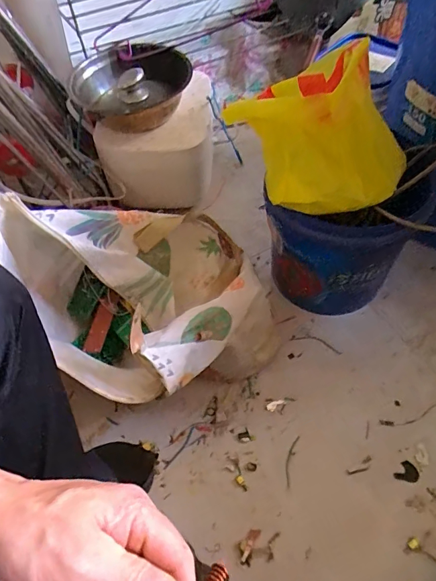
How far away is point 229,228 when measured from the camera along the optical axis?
97.3cm

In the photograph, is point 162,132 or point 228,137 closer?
point 162,132

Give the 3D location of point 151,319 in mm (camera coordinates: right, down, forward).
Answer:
(-105, 45, 659)

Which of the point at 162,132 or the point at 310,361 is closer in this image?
the point at 310,361

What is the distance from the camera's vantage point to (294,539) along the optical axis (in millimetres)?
611

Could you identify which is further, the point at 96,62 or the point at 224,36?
the point at 224,36

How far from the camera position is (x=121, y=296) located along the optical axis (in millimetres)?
662

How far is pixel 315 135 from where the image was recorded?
52.8cm

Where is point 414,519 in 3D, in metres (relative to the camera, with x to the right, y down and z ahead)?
(0.286, 0.333, 0.611)

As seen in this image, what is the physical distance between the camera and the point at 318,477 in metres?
0.654

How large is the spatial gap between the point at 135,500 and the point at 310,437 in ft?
1.615

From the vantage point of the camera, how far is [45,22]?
1.087m

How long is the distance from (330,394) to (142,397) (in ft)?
1.109

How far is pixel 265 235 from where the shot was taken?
36.40 inches

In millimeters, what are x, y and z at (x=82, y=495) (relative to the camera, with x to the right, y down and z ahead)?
(-77, 117, 240)

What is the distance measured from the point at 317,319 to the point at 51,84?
746 millimetres

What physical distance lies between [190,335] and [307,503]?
1.072 ft

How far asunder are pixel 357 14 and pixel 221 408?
106.1 centimetres

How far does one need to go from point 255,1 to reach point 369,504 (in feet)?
4.267

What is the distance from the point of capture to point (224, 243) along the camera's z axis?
750 millimetres

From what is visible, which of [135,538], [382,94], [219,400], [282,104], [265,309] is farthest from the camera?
[382,94]

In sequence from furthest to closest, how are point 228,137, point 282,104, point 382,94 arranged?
point 228,137
point 382,94
point 282,104

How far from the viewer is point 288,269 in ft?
2.504
